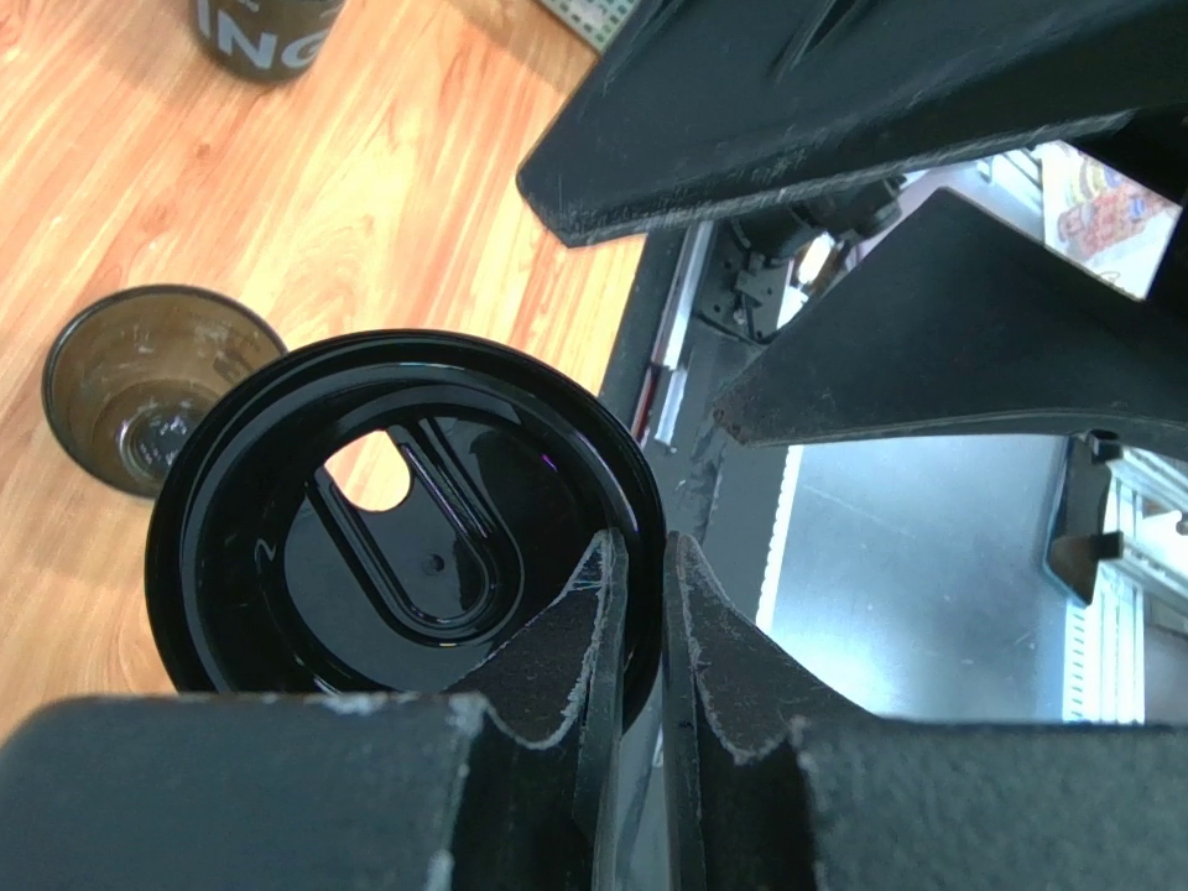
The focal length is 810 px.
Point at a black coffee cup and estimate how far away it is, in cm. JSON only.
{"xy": [245, 45], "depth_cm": 41.5}
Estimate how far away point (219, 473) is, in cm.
13.3
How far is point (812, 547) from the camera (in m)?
0.591
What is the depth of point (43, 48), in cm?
40.1
